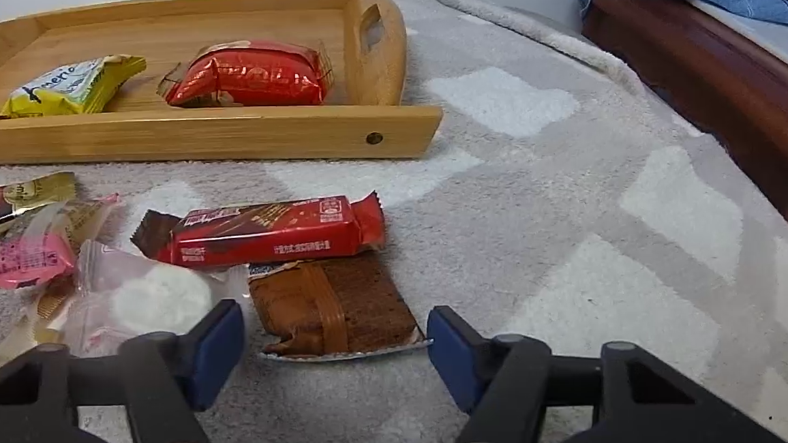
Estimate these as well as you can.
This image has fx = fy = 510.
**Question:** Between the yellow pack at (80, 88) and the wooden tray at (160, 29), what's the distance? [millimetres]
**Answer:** 164 mm.

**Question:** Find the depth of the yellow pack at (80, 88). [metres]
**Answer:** 0.259 m.

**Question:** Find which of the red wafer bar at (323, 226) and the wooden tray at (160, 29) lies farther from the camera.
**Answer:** The wooden tray.

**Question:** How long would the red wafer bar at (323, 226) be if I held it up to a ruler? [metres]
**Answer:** 0.096 m.

